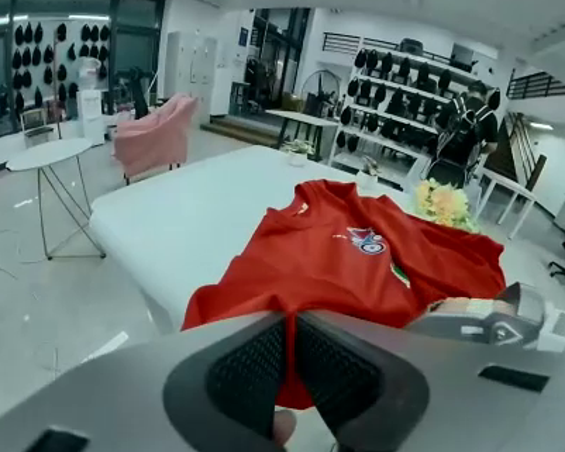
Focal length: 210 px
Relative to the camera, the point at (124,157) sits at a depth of 4.6 feet.
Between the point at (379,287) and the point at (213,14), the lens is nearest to the point at (379,287).
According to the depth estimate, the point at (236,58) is 13.8 feet from the camera.
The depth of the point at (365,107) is 8.3 feet.
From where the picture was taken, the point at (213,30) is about 10.9 feet away.
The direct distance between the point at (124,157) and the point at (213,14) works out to 13.8 feet.
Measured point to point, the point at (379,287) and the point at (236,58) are 19.2 feet apart.
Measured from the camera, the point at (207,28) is 10.6 feet away.
